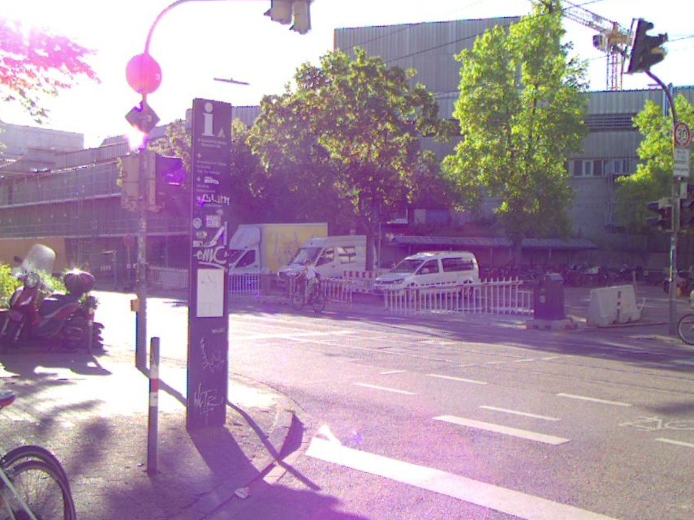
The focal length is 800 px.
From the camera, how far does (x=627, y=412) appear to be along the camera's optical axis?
860 centimetres

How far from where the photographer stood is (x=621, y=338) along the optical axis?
55.5 ft

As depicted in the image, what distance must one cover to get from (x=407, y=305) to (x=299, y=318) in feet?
24.9

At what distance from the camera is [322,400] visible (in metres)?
9.10

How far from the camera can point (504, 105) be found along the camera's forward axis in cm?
4616

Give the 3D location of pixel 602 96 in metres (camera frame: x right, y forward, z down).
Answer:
(21.44, 71.79, -13.45)

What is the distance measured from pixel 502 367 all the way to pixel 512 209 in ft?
114

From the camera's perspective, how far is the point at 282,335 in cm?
1584

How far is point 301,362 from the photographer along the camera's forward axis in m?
12.2

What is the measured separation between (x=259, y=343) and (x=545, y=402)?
678 cm

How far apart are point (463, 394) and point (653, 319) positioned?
14.9 metres

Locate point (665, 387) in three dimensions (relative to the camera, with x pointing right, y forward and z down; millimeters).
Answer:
(3846, 10422, 1507)

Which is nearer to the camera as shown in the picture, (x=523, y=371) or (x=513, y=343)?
(x=523, y=371)

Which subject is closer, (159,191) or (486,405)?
(486,405)

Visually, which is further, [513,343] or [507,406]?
[513,343]

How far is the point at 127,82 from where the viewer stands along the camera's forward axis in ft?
37.1

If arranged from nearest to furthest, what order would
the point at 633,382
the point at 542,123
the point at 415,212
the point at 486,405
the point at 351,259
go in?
the point at 486,405
the point at 633,382
the point at 351,259
the point at 542,123
the point at 415,212

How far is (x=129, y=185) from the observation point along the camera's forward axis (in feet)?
37.9

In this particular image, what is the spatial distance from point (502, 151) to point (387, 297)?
21.8 metres

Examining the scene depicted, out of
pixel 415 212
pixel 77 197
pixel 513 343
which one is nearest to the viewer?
pixel 513 343

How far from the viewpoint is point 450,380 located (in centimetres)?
1050

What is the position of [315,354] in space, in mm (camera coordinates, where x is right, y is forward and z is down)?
(-562, 13226, 1494)

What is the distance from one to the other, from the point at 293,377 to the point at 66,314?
442 centimetres
